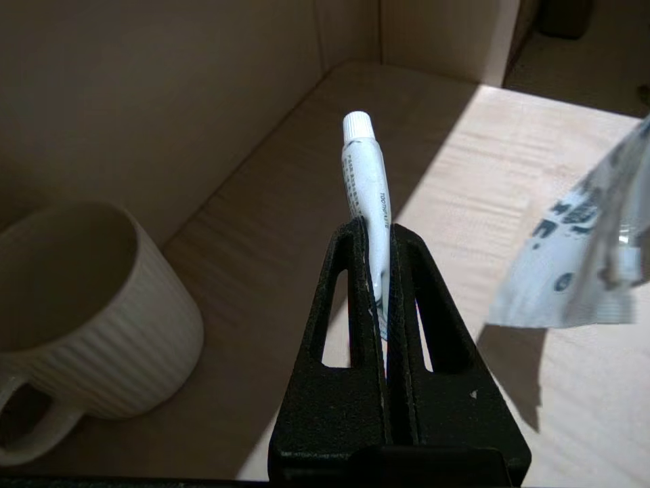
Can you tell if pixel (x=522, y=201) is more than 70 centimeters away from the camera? no
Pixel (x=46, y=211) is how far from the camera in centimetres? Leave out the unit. 23.5
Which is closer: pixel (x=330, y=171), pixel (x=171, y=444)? pixel (x=171, y=444)
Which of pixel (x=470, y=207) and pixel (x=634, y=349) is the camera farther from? pixel (x=470, y=207)
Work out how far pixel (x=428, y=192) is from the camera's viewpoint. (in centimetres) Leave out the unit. 34.1
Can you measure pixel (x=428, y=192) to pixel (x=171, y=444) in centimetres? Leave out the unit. 24.5
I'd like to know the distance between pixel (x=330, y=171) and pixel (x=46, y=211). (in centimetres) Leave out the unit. 20.7
